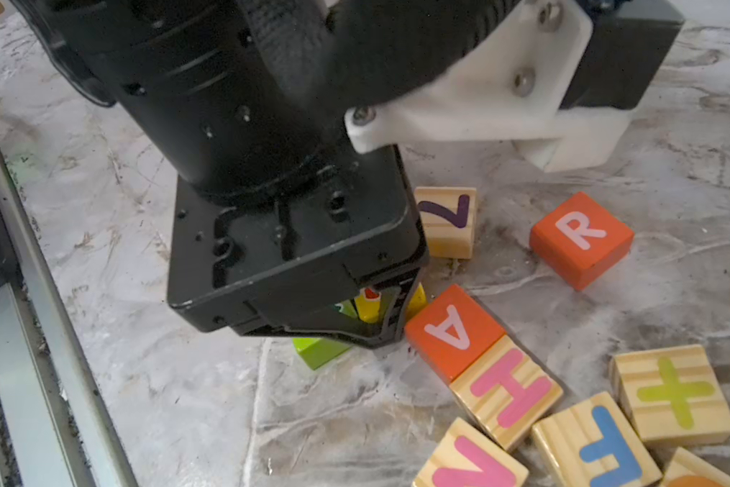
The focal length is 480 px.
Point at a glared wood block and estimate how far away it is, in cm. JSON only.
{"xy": [596, 456], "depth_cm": 16.1}
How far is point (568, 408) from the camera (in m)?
0.185
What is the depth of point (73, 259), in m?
0.286
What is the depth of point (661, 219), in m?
0.216
